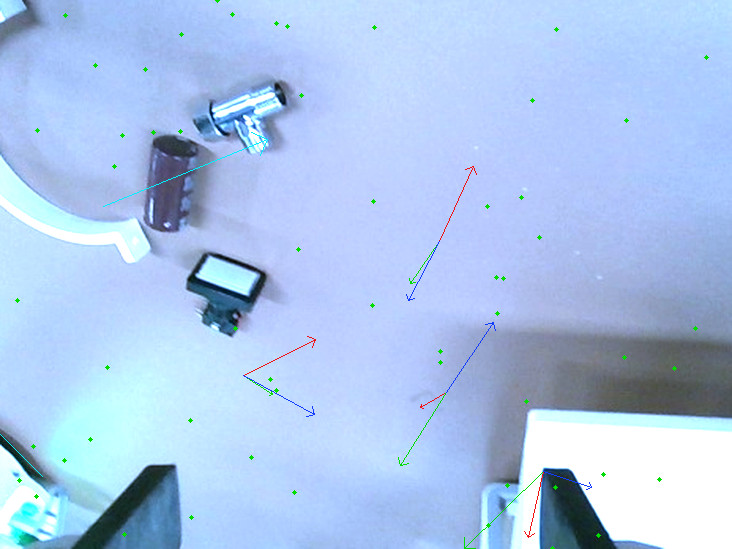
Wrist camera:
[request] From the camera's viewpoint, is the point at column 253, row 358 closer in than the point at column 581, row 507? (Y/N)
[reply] N
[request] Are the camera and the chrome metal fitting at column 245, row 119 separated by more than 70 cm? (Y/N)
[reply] N
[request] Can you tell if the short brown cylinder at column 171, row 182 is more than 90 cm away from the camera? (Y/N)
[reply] N
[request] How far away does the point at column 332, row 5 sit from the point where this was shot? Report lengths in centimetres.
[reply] 35.8 cm
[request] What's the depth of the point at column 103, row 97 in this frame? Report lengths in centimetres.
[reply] 41.6 cm
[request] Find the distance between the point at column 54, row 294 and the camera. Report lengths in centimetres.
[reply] 51.8 cm
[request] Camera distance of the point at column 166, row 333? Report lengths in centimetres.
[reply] 51.8 cm
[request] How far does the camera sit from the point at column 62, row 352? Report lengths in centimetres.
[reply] 55.3 cm
